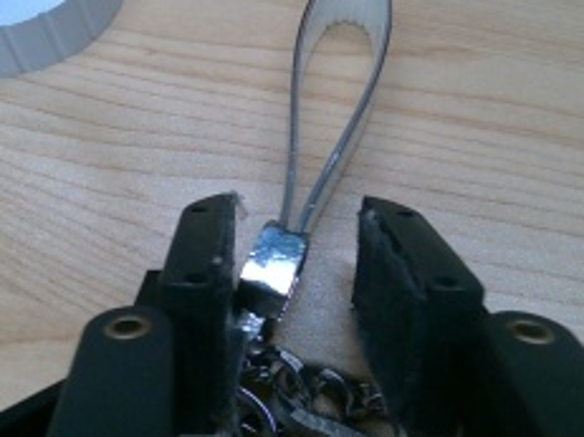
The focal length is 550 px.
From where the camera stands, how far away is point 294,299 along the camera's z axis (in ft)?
0.369

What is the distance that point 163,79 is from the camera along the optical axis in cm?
13.9

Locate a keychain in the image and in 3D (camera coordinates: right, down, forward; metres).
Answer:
[281,263], at (-0.002, 0.007, 0.090)

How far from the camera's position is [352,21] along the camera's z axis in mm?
151

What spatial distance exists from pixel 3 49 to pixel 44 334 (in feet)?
0.242

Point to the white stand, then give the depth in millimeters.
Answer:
(31, 8), 130 millimeters

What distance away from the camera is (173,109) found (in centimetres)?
13.5

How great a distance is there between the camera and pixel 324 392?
0.092 m

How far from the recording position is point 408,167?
0.423 feet

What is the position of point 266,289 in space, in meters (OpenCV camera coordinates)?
(-0.004, 0.011, 0.087)

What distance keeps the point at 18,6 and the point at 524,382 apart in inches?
5.33

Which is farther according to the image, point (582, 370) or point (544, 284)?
point (544, 284)

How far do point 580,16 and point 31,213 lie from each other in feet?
0.492

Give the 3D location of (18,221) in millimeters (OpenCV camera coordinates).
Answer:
(-61, 1, 119)

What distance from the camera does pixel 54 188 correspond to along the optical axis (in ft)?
0.403

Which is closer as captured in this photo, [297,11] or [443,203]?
[443,203]

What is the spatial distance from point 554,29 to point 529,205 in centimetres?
5.7

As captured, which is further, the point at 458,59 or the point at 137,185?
the point at 458,59

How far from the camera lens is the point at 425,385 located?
0.238ft
